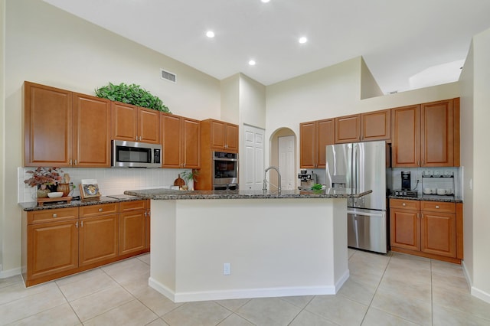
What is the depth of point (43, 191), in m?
2.812
